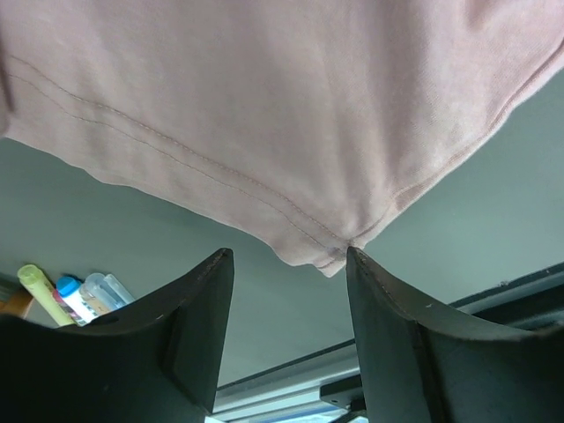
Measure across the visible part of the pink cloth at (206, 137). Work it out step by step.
Real size ≈ 16.8 cm
Opposite edges: (13, 137), (487, 137)
Size in the image = 487 − 13 = 474 px
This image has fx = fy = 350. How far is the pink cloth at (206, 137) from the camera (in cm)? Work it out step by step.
Depth = focal length × real size ÷ size in the image = 350 × 16.8 ÷ 474 = 12.4 cm
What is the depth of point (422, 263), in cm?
16.7
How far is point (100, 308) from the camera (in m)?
0.22
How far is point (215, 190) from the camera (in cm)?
14.0
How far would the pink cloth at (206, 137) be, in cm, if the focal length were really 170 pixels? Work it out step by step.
Depth = focal length × real size ÷ size in the image = 170 × 16.8 ÷ 474 = 6.0 cm
